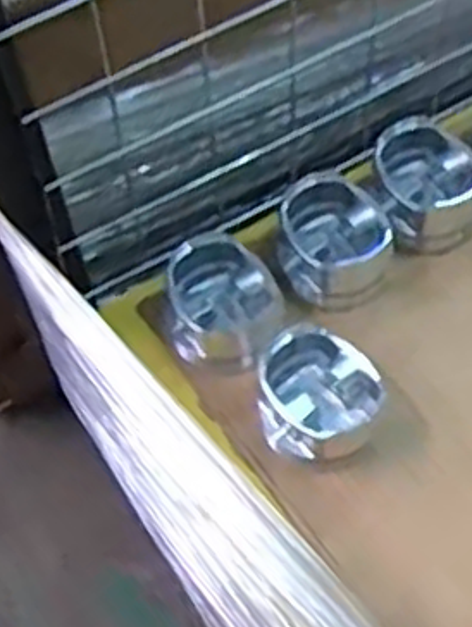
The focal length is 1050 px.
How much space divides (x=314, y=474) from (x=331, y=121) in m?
0.255

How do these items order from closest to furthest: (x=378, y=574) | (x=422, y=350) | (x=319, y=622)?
1. (x=319, y=622)
2. (x=378, y=574)
3. (x=422, y=350)

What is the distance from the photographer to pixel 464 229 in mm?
719

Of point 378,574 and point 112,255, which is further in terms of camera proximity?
point 112,255

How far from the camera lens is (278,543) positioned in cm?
54.4

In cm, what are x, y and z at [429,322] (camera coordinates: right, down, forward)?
(12.7, 0.7, 69.3)

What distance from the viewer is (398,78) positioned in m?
0.752

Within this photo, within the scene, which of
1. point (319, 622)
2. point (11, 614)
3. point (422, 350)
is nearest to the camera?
point (319, 622)

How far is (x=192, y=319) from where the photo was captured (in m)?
0.660

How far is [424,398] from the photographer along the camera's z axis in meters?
0.660

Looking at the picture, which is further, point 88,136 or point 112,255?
point 112,255

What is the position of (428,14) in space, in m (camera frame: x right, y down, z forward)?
(0.126, -0.195, 0.711)

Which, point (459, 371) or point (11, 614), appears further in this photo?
point (11, 614)

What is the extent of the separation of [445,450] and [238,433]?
12.9 centimetres

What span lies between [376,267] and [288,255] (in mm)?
58

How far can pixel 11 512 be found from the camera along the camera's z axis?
96.3 cm

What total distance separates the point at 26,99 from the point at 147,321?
182 millimetres

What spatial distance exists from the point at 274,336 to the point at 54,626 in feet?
1.230

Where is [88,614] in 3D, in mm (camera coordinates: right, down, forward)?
(-124, 252, 859)

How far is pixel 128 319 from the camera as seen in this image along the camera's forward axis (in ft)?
2.316

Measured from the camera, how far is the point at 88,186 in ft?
2.156

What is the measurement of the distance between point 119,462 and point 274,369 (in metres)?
0.123

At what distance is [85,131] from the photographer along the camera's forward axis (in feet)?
2.036
